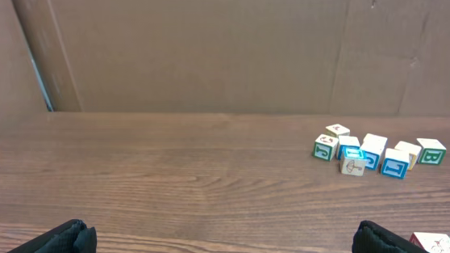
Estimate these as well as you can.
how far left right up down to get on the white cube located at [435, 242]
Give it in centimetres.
right: 20.9cm / down: 12.1cm
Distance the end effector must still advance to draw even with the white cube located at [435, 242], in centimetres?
10.8cm
